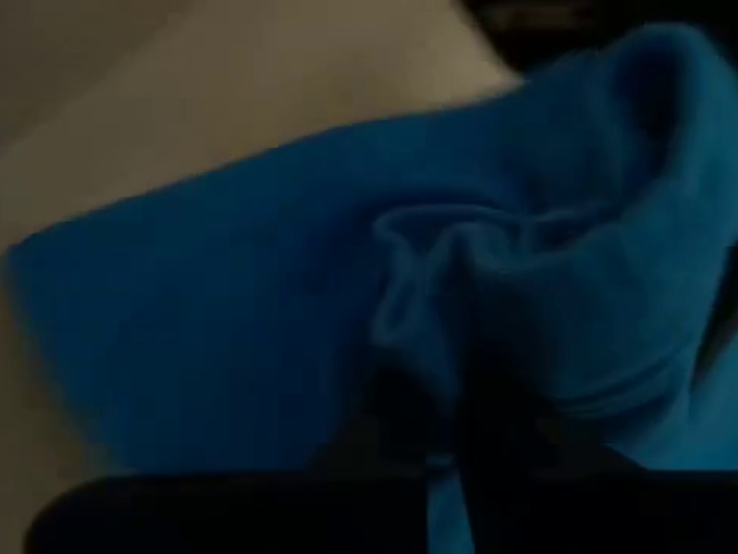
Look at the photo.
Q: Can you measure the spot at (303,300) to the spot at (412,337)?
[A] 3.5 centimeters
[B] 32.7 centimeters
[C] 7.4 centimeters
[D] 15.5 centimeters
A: A
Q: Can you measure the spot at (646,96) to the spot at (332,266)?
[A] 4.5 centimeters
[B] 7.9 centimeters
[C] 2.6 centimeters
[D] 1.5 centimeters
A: B
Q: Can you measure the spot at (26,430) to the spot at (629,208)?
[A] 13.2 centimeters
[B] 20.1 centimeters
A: A
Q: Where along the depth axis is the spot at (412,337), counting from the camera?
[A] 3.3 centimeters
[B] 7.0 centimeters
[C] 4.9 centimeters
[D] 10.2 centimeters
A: D
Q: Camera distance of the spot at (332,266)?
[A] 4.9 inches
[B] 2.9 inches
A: A
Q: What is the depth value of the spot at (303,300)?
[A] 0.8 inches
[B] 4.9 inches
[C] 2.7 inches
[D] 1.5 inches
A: B
